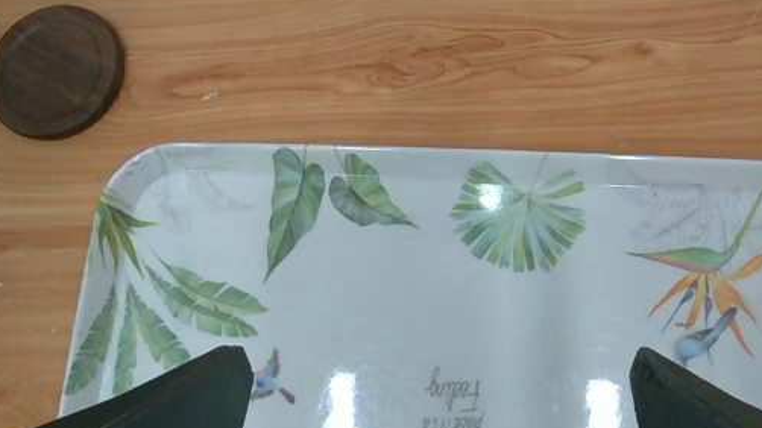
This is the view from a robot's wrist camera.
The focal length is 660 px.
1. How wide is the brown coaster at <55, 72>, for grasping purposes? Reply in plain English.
About 89 mm across.
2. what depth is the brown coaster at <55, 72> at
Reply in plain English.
It's 406 mm away.
